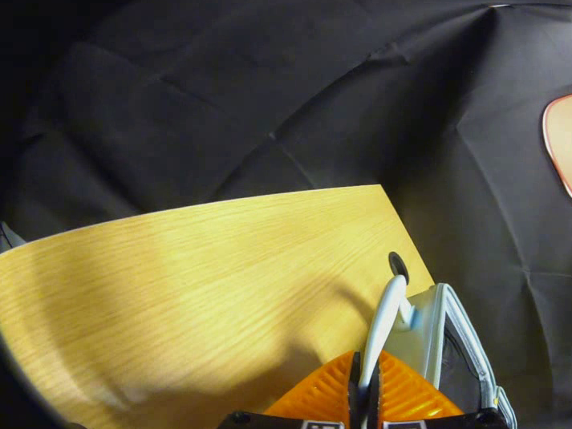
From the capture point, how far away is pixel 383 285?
267 millimetres

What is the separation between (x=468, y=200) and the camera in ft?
1.197

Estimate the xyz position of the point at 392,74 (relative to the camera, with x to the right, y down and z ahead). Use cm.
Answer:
(18.0, -32.7, 41.4)

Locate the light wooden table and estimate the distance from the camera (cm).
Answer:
(164,289), 11.6 cm

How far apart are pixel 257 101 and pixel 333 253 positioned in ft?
1.308

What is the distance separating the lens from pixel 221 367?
0.108 m

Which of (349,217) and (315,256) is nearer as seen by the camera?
(315,256)

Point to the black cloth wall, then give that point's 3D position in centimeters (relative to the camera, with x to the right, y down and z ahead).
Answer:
[260, 96], at (-6.9, -26.3, 46.5)

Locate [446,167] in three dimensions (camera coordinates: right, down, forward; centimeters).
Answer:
(27.4, -10.5, 38.3)

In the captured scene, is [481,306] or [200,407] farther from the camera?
[481,306]

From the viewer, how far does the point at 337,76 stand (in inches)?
17.27

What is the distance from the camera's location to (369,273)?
0.852 ft

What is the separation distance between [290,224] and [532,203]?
1.377 ft

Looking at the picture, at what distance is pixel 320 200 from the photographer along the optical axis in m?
0.273

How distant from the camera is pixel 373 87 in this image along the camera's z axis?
44.1 cm

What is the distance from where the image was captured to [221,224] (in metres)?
0.165

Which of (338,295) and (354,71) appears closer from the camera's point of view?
(338,295)

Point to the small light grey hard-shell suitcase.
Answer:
(448, 337)

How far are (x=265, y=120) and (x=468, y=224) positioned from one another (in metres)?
0.464

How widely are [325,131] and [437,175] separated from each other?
25.3cm
